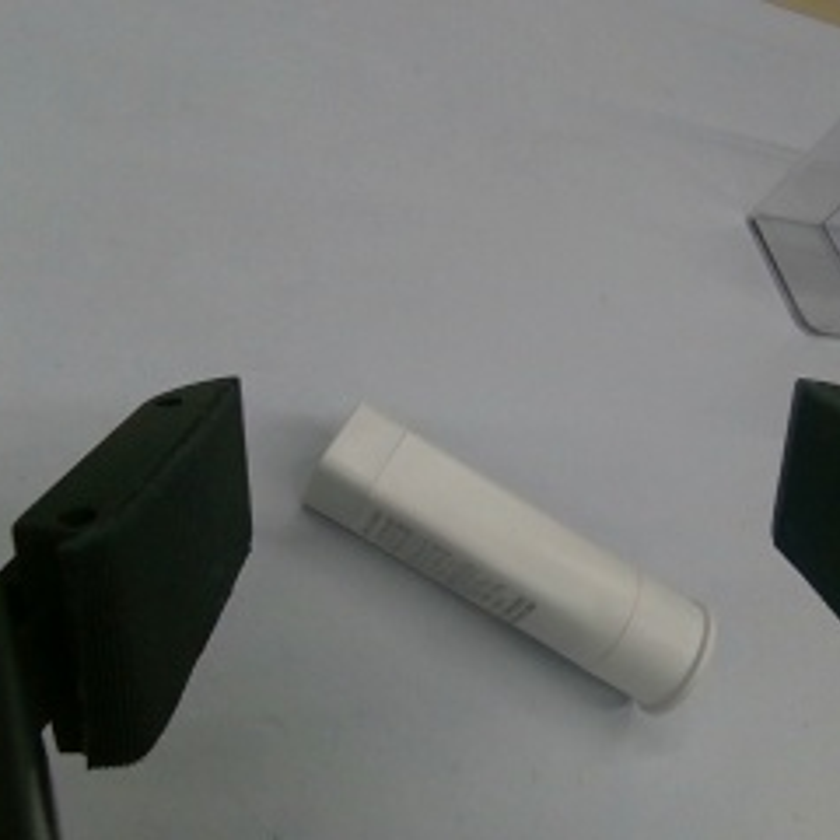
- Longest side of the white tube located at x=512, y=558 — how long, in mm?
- 88 mm.
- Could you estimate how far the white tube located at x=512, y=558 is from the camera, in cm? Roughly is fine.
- 16 cm.
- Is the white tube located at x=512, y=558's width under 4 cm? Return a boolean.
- True
